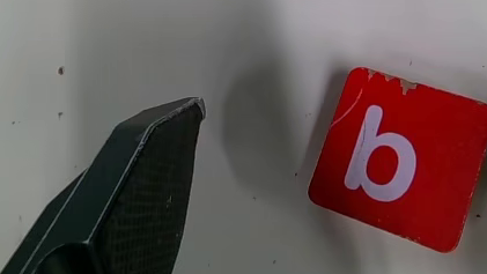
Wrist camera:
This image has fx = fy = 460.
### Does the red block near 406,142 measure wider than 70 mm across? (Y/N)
N

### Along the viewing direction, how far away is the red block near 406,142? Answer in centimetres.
9.1 cm

